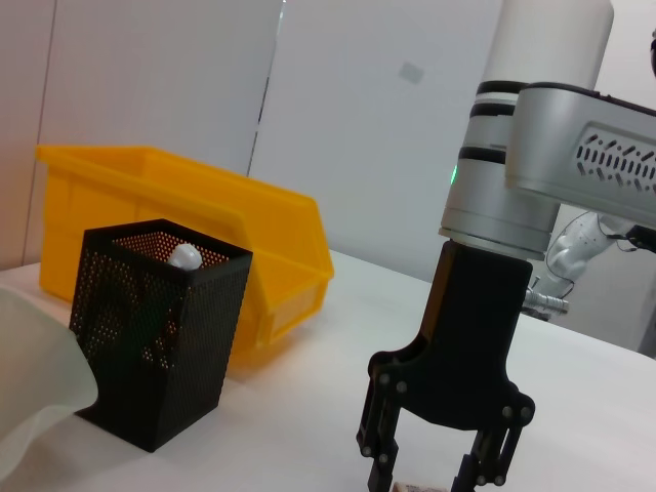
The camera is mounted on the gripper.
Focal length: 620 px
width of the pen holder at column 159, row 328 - 98 mm.
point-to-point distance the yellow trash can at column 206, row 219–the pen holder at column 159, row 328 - 122 mm.
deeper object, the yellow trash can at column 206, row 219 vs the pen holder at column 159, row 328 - The yellow trash can.
